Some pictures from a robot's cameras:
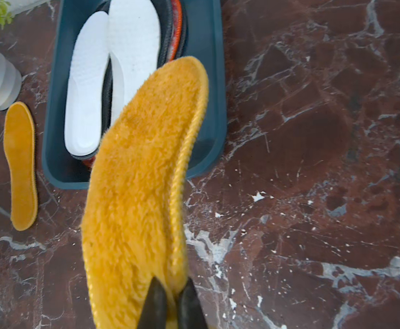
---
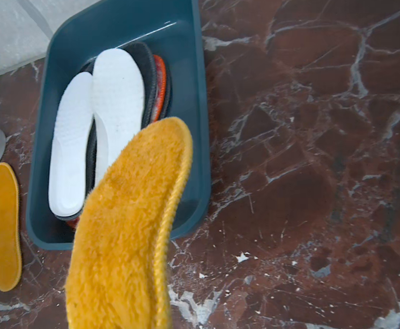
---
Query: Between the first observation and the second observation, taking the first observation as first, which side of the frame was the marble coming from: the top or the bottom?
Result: The top
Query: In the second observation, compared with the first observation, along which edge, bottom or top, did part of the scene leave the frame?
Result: Bottom
